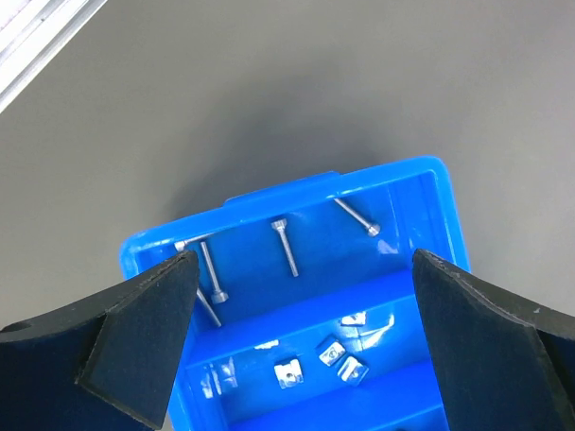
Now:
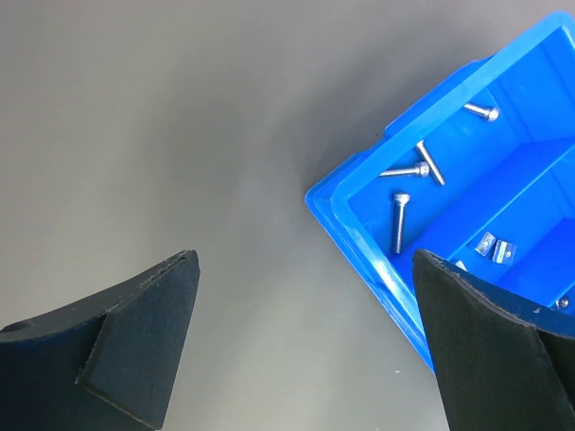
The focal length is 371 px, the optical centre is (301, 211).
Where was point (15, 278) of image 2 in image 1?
[92, 245]
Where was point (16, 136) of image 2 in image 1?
[129, 129]
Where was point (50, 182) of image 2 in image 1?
[144, 174]
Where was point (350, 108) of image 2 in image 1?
hidden
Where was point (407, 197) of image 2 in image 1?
hidden
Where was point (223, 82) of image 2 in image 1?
[311, 126]
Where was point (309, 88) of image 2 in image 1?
[385, 150]
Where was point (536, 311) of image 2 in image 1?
on the gripper
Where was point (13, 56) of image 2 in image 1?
[148, 64]
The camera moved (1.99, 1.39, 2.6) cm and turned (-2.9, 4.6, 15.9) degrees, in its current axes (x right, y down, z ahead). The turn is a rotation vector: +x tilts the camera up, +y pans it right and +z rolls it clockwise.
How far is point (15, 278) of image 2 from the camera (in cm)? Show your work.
Same point in image 1: (92, 245)
Lens distortion: small
Without the rotation = (92, 245) rotated by (2.9, -4.6, -15.9) degrees = (69, 290)
Disparity in x = 69 - 15 = 54 px
Pixels from centre = 69 - 301 = -232 px
Depth = (focal length * move right - pixels from centre * move ahead) / disparity = (371 * 1.99 - (-232) * 2.6) / 54 = (738.29 - (-603.2)) / 54 = 1341.49 / 54 = 24.8 cm
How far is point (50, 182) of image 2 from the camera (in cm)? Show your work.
Same point in image 1: (144, 174)
Lens distortion: small
Without the rotation = (144, 174) rotated by (2.9, -4.6, -15.9) degrees = (100, 204)
Disparity in x = 100 - 50 = 50 px
Pixels from centre = 100 - 301 = -201 px
Depth = (focal length * move right - pixels from centre * move ahead) / disparity = (371 * 1.99 - (-201) * 2.6) / 50 = (738.29 - (-522.6)) / 50 = 1260.89 / 50 = 25.2 cm
